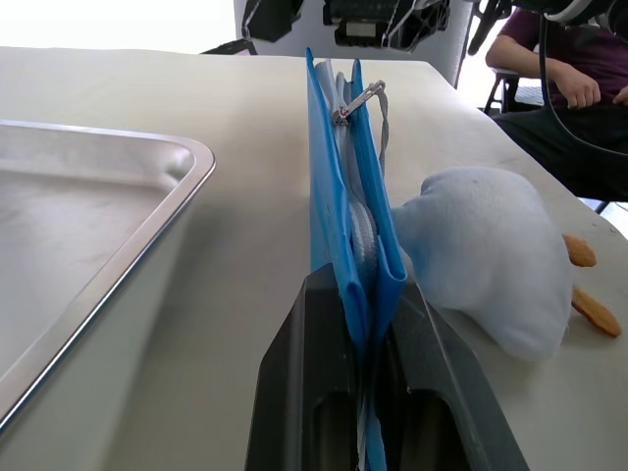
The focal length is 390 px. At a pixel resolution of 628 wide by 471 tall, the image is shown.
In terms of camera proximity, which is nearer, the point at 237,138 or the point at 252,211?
the point at 252,211

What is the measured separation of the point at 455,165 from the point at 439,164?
0.01 metres

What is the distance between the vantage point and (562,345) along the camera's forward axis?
15.4cm

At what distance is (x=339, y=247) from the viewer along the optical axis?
0.233 feet

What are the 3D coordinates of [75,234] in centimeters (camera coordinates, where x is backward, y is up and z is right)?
(-21.5, 0.1, -13.4)

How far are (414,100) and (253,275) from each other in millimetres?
323

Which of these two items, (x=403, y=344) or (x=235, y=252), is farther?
(x=235, y=252)

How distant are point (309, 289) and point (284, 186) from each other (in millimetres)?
191

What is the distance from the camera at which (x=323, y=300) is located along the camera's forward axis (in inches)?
2.82

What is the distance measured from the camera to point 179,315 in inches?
6.58

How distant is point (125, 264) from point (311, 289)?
0.11 meters

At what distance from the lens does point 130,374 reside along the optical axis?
0.469 feet

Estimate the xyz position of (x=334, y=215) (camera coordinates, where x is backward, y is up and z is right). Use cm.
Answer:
(-7.8, 0.4, 0.4)

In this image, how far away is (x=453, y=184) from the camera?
14.9cm

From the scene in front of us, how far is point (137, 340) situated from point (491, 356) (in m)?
0.14

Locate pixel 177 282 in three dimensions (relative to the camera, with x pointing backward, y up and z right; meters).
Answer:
(-0.185, -0.023, -0.066)

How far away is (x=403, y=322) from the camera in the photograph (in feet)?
0.22

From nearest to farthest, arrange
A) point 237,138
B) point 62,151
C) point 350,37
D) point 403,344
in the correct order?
point 403,344
point 350,37
point 62,151
point 237,138

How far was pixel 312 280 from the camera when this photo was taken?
79 mm

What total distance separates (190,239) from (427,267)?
5.09 inches

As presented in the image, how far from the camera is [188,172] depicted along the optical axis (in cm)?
23.6

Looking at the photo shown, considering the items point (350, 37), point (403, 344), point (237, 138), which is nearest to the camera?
point (403, 344)

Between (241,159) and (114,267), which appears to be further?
(241,159)
